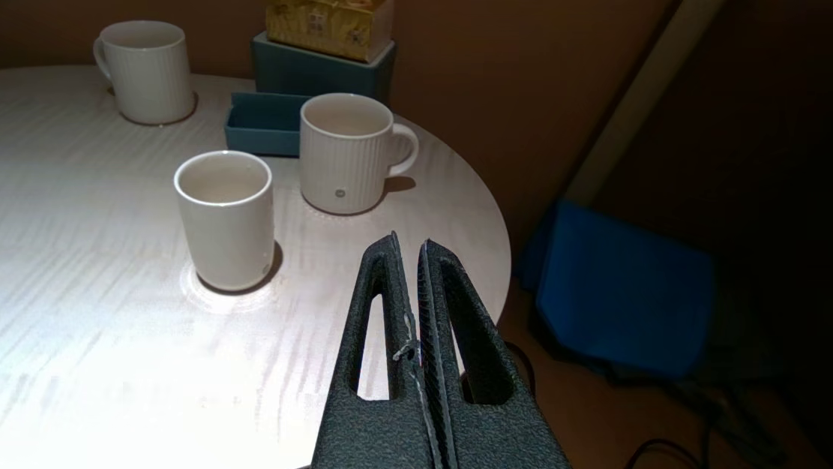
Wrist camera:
Any idea how wide the mug seen at 223,178 is in metres? Format: JSON
Answer: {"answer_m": 0.067}
Do you know how wide the cup seen at 363,139 is in metres? Format: JSON
Answer: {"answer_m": 0.124}
The handle seen at 100,43 vs the cup seen at 363,139, which is nearer the lens? Format: JSON
Answer: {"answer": "cup"}
